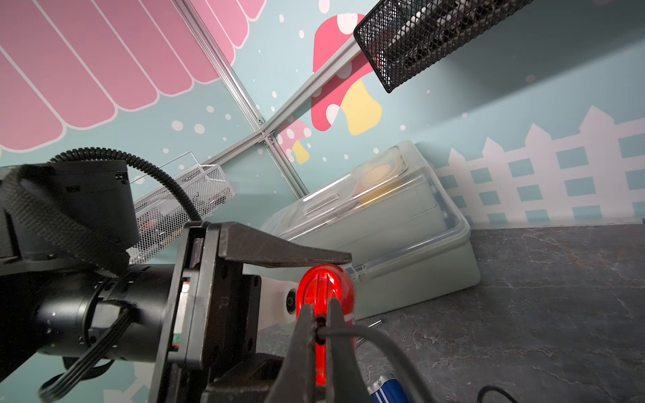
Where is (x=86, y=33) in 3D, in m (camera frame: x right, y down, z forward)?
(-0.576, -0.377, 0.561)

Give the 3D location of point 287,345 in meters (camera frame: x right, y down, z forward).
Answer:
(-0.067, 0.314, 0.507)

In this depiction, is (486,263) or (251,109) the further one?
(251,109)

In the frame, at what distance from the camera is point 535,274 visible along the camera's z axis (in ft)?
1.088

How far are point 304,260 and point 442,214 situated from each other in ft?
0.886

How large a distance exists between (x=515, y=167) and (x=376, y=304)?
33.9cm

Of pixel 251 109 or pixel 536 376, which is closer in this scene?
pixel 536 376

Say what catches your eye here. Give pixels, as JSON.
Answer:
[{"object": "black corrugated hose", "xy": [153, 170]}]

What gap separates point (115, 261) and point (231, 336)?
0.089m

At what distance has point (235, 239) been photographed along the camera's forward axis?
133mm

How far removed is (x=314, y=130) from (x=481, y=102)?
0.402 metres

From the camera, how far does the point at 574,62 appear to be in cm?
30.3

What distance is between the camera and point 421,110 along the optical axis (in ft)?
1.485

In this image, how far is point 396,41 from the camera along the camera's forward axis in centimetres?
25.5

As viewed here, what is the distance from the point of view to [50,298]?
5.64 inches

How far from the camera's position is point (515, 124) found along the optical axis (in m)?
0.373

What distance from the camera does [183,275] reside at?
5.11 inches

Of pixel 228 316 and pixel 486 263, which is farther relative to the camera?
pixel 486 263
